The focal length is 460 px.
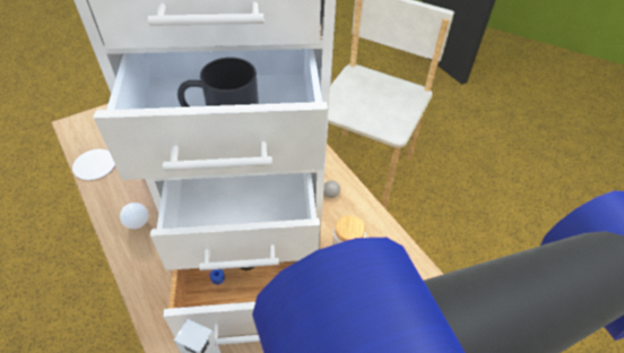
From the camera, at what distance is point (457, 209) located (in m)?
2.25

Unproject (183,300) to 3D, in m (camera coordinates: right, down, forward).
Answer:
(-0.245, 0.237, 0.881)

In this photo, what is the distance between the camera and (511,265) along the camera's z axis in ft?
1.14

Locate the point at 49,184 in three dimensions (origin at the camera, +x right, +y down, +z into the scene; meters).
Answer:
(-1.294, 0.043, 2.305)

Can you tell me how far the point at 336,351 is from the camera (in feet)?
0.75

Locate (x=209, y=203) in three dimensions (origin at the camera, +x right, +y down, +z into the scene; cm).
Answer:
(-19.8, 5.2, 89.7)

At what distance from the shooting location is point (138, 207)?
997 mm

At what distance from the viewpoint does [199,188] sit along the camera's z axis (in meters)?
0.92

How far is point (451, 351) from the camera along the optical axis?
0.24 meters

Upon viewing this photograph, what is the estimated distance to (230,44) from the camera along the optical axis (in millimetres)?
588

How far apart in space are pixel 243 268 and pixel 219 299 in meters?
0.07

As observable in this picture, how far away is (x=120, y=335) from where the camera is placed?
71.63 inches

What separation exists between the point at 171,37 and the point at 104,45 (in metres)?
0.09

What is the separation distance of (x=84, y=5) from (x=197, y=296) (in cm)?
56.4

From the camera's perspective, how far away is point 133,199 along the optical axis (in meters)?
1.08
